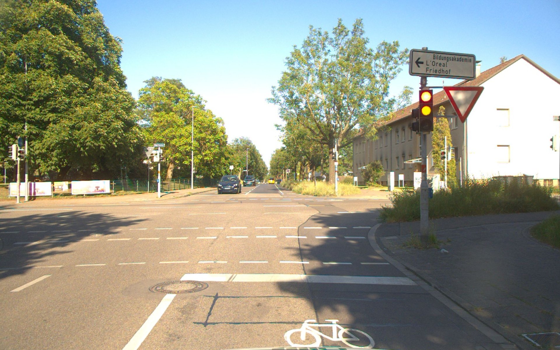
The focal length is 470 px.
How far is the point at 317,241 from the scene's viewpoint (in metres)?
10.5

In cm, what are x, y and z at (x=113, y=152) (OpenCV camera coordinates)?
(-1125, -120, 3097)

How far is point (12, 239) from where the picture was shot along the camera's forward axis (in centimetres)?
1178

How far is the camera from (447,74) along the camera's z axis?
32.0 feet

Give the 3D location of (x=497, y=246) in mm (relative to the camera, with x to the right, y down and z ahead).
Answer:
(4054, 1350, 8981)

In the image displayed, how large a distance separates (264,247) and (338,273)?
2.72 metres

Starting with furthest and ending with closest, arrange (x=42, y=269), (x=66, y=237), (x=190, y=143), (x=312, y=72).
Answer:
(x=190, y=143) → (x=312, y=72) → (x=66, y=237) → (x=42, y=269)

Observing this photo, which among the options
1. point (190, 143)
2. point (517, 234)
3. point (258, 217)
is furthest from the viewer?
point (190, 143)

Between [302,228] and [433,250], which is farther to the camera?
[302,228]

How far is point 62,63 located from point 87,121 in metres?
4.34

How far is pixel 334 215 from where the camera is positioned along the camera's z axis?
653 inches

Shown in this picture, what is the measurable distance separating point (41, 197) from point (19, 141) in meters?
4.05

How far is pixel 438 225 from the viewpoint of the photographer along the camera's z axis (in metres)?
12.4

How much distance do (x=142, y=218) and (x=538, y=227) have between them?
12545 millimetres

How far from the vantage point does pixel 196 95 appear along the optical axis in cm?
5621

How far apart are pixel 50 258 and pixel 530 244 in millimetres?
9093

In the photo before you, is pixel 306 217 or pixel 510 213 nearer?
pixel 510 213

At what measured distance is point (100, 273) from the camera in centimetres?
736

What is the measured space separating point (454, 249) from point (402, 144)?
4380cm

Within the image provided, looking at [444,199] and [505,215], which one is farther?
[444,199]

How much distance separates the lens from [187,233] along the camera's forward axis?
39.9 feet

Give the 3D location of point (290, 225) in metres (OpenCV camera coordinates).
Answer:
(0.16, 1.48, 13.63)

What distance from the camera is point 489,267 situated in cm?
739
